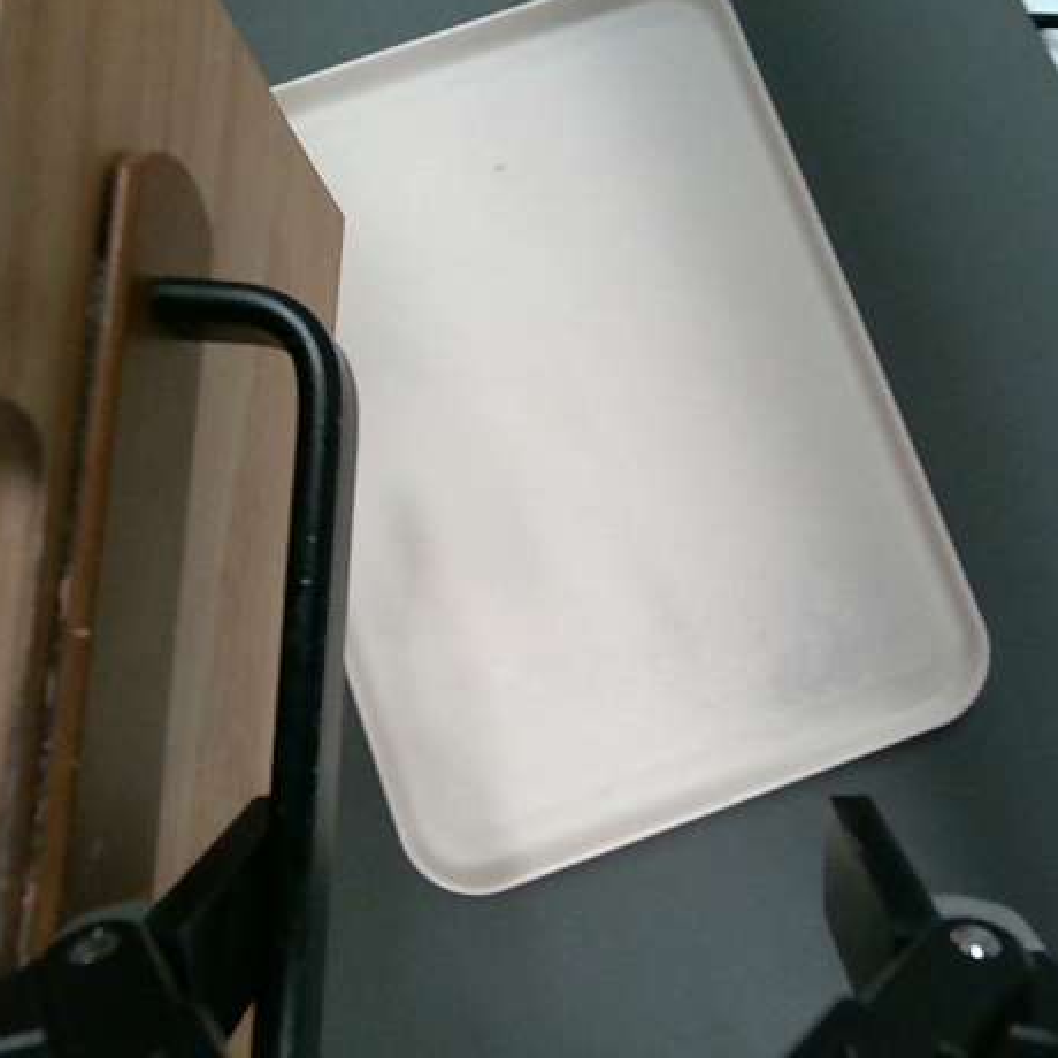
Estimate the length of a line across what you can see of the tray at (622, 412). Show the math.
True span ≈ 38.6 cm
Edges: (435, 35), (720, 808)
Apparent span = √((720 − 435)² + (808 − 35)²) = 824 px
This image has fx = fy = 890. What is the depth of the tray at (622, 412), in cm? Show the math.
Depth = focal length × true span ÷ apparent span = 890 × 38.6 ÷ 824 = 41.7 cm
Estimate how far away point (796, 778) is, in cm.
38.6
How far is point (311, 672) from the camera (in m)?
0.136
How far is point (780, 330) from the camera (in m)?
0.413
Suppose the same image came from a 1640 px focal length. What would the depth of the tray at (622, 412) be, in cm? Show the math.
Depth = focal length × true span ÷ apparent span = 1640 × 38.6 ÷ 824 = 76.8 cm
